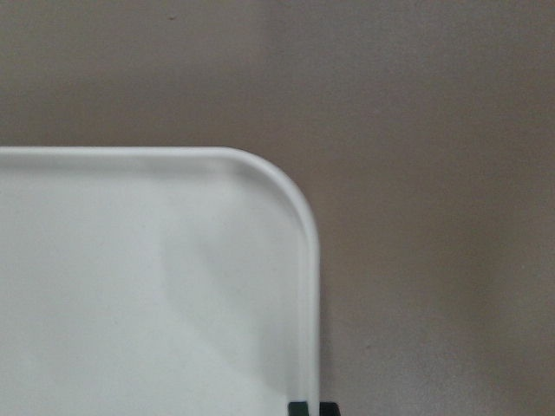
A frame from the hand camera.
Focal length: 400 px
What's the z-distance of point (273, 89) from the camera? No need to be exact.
Approximately 23 cm.
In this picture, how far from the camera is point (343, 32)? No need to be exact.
Approximately 22 cm.
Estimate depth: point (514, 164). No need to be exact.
Approximately 21 cm.
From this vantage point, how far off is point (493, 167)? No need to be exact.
Approximately 21 cm.
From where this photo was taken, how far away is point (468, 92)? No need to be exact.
Approximately 21 cm.
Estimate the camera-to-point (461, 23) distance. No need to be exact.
Approximately 20 cm.
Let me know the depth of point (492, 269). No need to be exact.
Approximately 22 cm.
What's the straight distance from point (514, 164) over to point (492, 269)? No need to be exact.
Approximately 6 cm.
